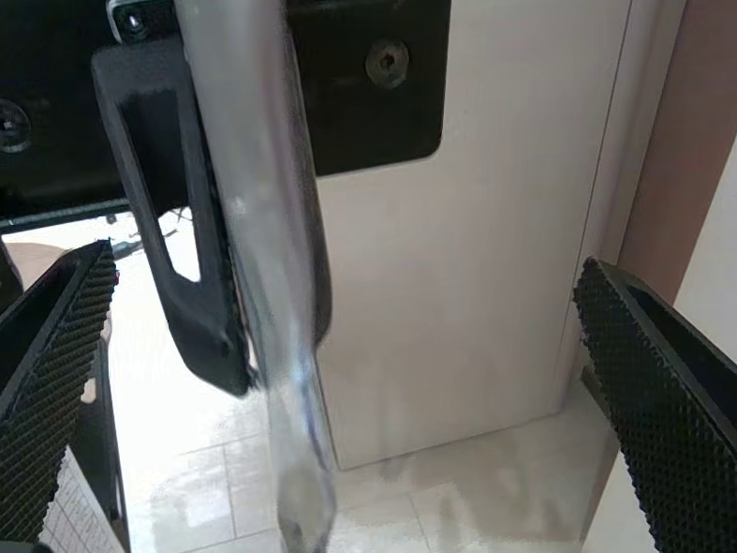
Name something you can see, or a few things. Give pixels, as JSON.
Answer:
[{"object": "sign", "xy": [261, 194]}]

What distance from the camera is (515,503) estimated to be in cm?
96.7

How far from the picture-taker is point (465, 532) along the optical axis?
0.940 metres

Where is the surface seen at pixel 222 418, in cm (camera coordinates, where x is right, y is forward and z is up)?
(-28.9, 114.7, -27.7)

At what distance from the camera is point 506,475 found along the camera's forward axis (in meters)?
1.003

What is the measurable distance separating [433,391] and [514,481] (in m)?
0.198

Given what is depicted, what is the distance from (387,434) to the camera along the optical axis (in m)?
1.012

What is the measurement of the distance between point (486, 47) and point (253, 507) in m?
0.791

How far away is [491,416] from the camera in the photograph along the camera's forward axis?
1.051 metres

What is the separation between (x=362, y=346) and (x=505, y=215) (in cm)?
26.8

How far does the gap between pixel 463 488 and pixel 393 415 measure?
6.49 inches

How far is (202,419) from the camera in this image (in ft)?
3.797

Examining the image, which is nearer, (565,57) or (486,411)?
(565,57)

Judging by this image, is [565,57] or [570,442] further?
[570,442]

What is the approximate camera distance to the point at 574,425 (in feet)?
3.446

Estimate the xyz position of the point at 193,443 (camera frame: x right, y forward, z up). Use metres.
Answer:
(-0.340, 1.121, -0.322)

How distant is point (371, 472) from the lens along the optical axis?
1.040 m

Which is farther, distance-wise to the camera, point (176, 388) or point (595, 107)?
point (176, 388)
